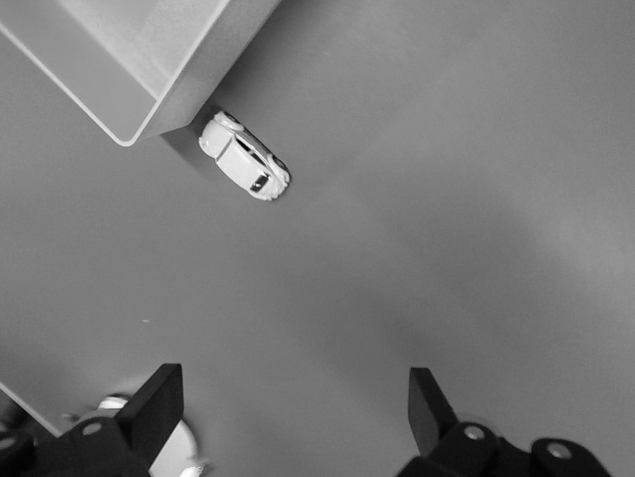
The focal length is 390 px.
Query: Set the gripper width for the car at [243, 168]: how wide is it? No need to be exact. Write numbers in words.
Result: five centimetres
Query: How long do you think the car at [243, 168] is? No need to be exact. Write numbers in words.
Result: eleven centimetres
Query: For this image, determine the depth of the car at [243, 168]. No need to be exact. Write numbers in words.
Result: thirty-nine centimetres
